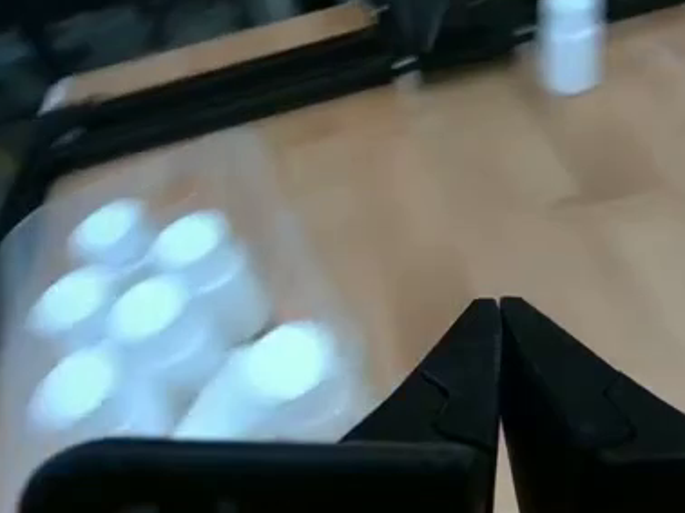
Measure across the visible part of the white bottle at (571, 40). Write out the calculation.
Real size ≈ 4.9 cm
Edges: (539, 40), (604, 40)
Size in the image = 604 - 539 = 65 px
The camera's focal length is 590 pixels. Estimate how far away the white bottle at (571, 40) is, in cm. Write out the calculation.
Depth = focal length * real size / size in the image = 590 * 4.9 / 65 = 44.5 cm
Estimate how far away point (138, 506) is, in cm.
3.6
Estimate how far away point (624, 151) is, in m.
0.404
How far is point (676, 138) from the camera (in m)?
0.405
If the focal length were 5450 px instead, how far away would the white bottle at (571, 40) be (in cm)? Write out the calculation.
Depth = focal length * real size / size in the image = 5450 * 4.9 / 65 = 410.8 cm
